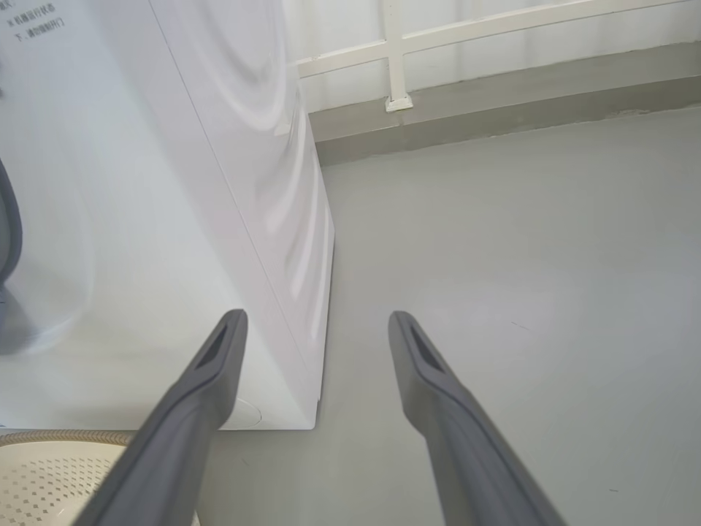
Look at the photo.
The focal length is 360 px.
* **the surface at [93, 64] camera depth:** 16 centimetres
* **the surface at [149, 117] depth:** 18 centimetres
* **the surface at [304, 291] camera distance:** 45 centimetres
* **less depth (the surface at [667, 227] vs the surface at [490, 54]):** the surface at [667, 227]
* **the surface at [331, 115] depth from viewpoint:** 109 centimetres
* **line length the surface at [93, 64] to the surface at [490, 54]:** 112 centimetres
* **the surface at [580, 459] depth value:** 37 centimetres
